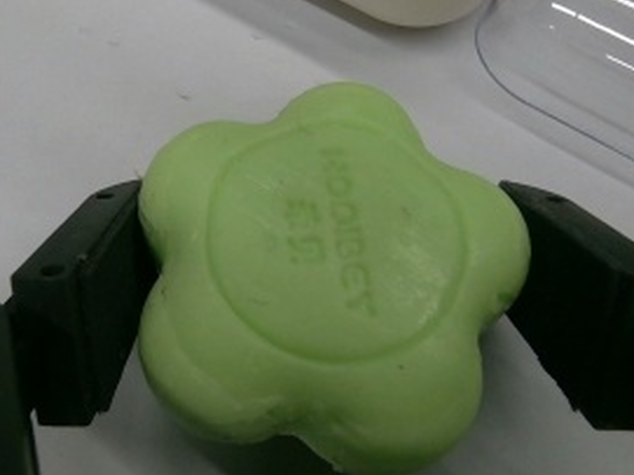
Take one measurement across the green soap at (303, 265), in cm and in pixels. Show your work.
Actual span ~ 5.2 cm
Opposite edges: (143, 224), (496, 315)
Span in pixels = sqrt((496 - 143)**2 + (315 - 224)**2) = 365 px
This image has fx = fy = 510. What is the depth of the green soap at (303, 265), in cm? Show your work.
Distance from the camera = focal length * actual span / span in pixels = 510 * 5.2 / 365 = 7.3 cm
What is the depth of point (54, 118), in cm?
12.2
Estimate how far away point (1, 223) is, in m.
0.110
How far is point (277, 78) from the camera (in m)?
0.131
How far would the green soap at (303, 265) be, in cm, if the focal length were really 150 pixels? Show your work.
Distance from the camera = focal length * actual span / span in pixels = 150 * 5.2 / 365 = 2.1 cm
